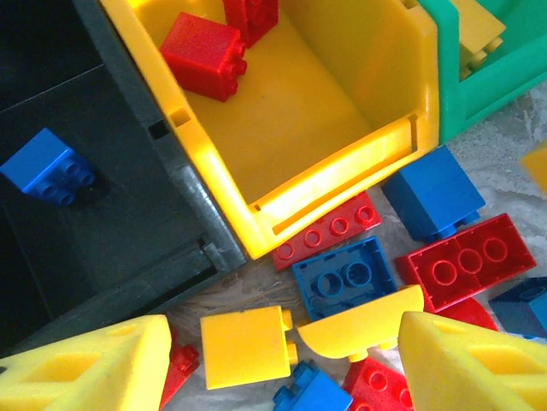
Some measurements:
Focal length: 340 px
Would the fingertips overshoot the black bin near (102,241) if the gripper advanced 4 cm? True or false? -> false
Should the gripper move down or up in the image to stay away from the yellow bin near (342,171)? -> down
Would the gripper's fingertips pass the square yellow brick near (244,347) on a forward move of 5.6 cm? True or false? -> true
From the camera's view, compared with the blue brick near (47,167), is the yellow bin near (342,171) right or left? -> right
